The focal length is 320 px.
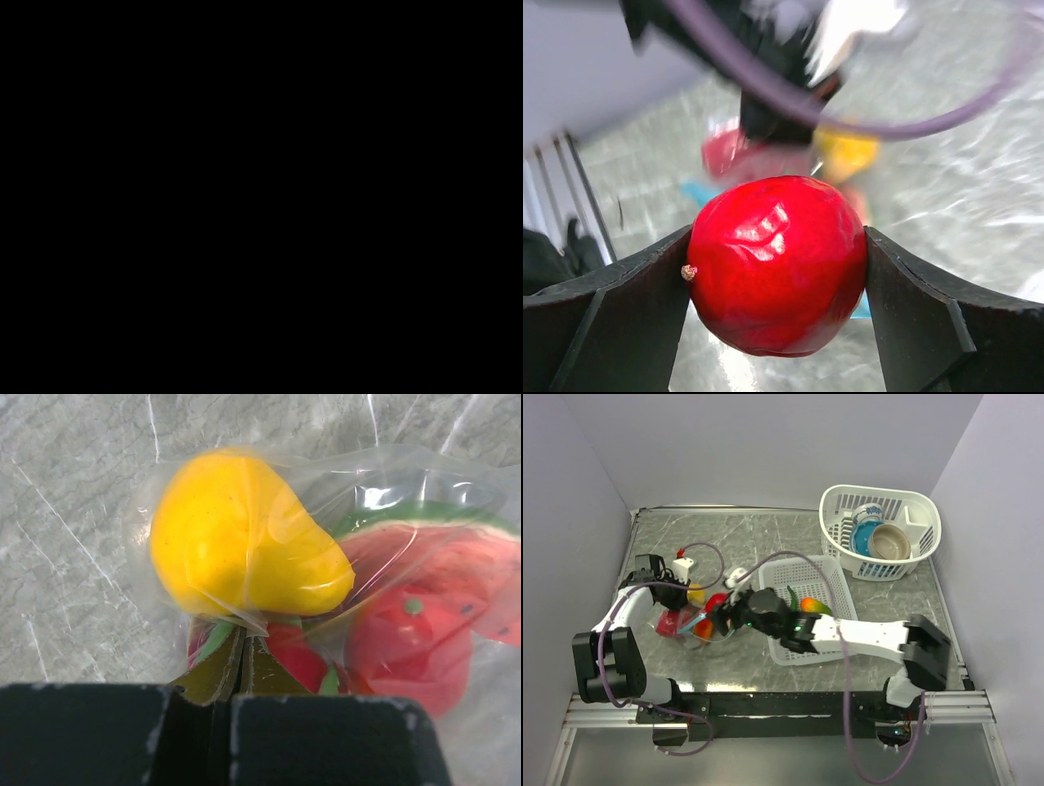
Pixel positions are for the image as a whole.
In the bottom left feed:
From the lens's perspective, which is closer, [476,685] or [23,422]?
[23,422]

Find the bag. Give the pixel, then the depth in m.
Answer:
(395, 483), 0.194 m

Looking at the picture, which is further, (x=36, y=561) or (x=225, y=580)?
(x=36, y=561)

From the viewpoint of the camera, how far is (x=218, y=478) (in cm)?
13.0

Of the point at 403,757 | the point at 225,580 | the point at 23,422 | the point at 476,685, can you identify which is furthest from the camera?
the point at 476,685

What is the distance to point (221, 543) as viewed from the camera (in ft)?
0.41

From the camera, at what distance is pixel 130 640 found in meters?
0.21

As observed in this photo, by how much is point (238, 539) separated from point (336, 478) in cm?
9.6

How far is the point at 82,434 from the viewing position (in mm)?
180

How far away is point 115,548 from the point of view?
196mm

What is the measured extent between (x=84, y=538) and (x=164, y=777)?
191 millimetres

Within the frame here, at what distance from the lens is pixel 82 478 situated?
186 mm

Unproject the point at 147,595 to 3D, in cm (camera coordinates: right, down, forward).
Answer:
(-7.1, 0.3, 20.4)

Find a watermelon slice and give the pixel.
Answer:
(427, 558)

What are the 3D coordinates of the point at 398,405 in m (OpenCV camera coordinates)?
(0.079, -0.105, 0.183)

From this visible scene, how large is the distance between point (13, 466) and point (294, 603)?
178 millimetres

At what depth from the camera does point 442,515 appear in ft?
0.64

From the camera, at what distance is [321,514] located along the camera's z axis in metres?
0.19

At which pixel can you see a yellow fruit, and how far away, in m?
(245, 538), 0.127 m

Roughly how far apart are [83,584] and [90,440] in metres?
0.08
